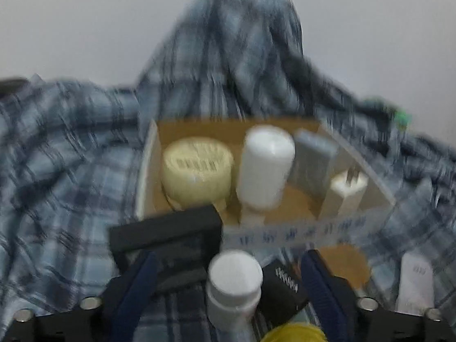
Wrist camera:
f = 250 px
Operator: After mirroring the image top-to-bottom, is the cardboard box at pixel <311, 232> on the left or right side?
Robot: right
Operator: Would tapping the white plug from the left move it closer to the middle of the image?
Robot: no
